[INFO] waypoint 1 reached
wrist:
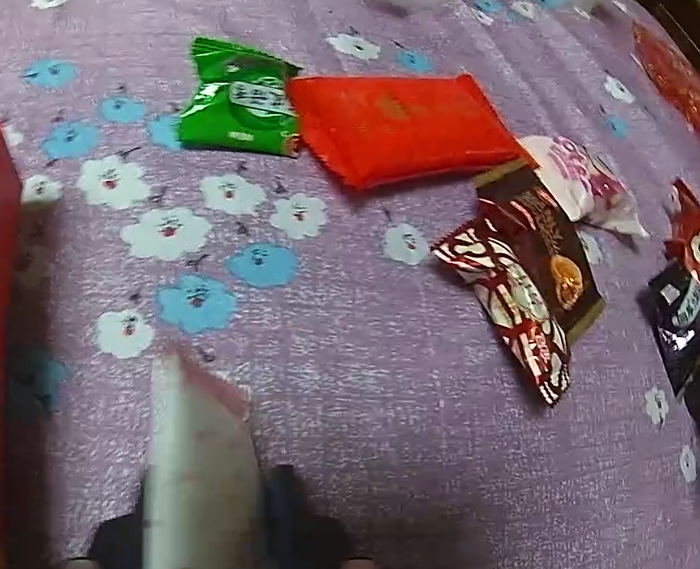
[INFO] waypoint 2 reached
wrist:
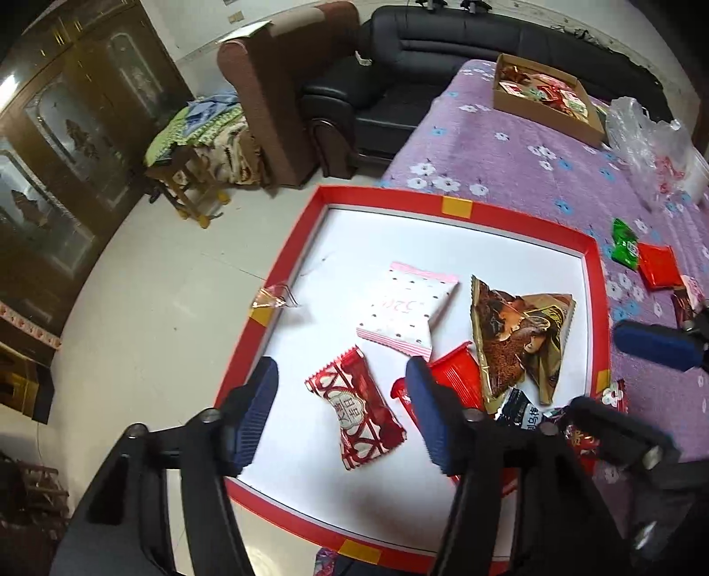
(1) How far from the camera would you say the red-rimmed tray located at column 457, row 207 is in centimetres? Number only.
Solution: 20.3
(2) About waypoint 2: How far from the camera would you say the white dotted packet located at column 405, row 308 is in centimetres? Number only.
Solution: 18.0
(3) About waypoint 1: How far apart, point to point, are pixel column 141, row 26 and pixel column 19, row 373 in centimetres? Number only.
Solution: 17.6
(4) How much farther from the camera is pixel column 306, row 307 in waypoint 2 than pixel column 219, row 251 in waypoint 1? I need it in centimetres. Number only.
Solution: 6.3
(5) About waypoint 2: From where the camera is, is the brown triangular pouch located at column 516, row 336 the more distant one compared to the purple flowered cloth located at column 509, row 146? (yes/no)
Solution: No.
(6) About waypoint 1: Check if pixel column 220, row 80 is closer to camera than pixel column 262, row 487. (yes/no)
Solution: No.
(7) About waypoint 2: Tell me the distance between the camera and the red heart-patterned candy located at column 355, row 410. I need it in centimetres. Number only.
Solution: 15.0
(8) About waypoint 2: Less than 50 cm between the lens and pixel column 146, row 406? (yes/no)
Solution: No.
